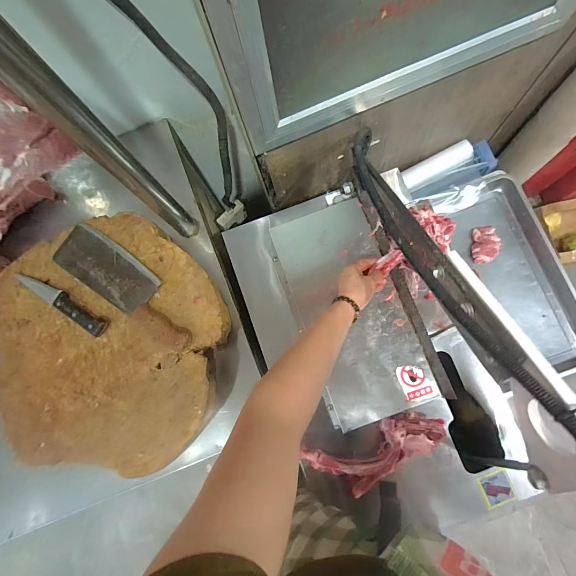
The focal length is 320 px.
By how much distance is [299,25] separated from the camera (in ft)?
1.509

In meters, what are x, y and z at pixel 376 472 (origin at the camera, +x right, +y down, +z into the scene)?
(0.164, 0.341, 0.556)

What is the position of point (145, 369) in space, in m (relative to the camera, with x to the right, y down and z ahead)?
(-0.286, 0.166, 0.648)

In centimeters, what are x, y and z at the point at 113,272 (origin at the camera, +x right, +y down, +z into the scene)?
(-36.0, -2.8, 68.5)

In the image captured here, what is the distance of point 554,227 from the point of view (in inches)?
50.66

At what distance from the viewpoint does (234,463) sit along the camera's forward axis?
0.968ft

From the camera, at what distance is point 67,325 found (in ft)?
2.230

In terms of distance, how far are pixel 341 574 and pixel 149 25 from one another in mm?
916

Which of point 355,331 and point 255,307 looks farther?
point 255,307

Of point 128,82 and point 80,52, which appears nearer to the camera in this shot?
point 80,52

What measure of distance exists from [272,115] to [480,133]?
2.491 ft

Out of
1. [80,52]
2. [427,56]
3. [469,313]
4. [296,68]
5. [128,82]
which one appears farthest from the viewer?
[128,82]

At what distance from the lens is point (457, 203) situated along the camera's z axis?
959 mm

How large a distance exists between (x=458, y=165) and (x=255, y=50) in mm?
750

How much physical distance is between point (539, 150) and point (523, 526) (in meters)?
1.356

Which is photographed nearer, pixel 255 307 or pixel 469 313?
pixel 469 313

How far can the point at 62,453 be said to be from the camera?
2.084 feet

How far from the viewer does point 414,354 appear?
62.3 centimetres

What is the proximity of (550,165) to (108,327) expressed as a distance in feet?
5.241

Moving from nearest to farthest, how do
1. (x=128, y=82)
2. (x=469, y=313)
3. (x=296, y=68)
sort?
(x=469, y=313), (x=296, y=68), (x=128, y=82)

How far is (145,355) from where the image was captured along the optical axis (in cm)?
64.9

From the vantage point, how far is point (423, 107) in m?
0.761

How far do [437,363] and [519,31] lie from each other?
26.24 inches
